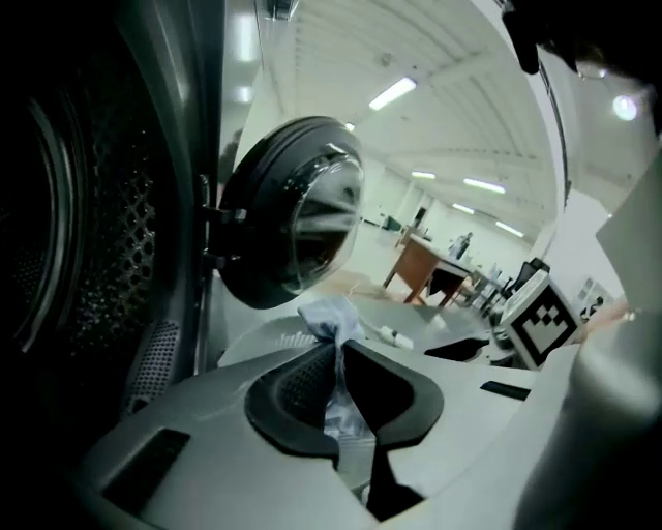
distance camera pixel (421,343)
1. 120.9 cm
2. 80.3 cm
2. 80.3 cm
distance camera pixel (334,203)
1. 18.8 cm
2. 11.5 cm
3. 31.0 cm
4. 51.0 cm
3. 31.0 cm
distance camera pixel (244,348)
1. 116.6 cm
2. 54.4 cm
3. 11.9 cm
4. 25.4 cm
4. 25.4 cm
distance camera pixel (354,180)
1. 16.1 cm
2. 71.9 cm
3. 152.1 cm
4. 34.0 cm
4. 34.0 cm
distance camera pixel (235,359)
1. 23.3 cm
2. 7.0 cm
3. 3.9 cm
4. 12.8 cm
1. 23.3 cm
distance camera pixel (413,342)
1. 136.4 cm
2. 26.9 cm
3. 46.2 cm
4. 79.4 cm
4. 79.4 cm
